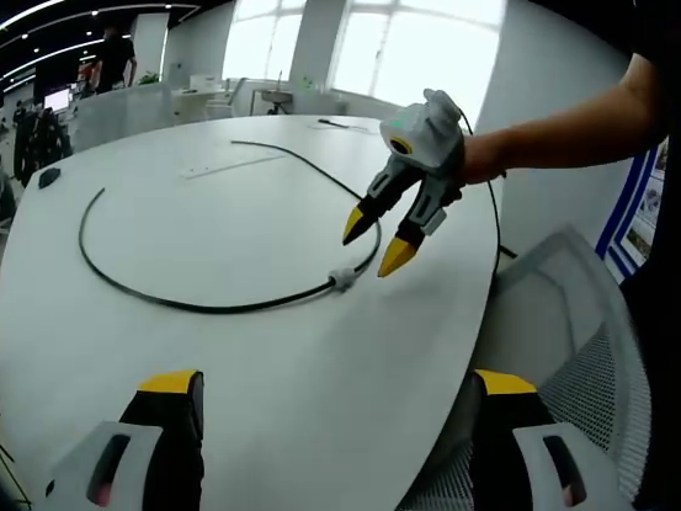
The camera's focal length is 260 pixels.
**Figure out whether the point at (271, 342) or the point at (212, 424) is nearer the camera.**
The point at (212, 424)

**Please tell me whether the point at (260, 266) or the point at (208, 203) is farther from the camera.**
The point at (208, 203)

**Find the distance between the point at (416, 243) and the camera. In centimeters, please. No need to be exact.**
27 centimetres

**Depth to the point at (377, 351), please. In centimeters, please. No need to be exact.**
24 centimetres

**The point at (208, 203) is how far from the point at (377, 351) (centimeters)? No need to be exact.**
35 centimetres

